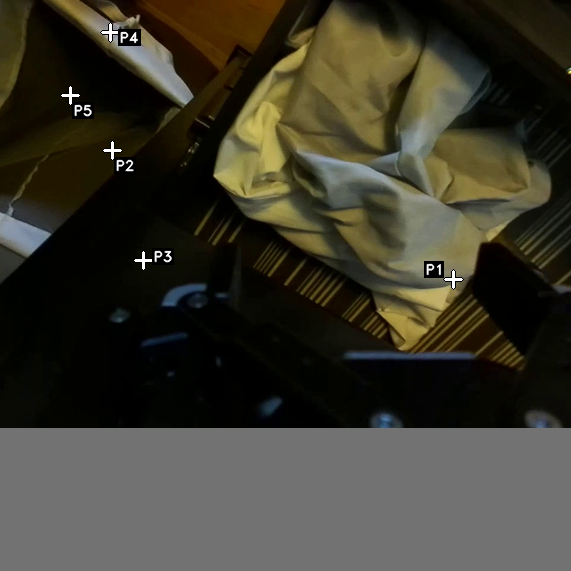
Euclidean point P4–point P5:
395 millimetres
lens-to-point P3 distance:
305 millimetres
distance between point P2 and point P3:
850 millimetres
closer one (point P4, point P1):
point P1
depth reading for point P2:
1067 millimetres
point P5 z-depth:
995 millimetres
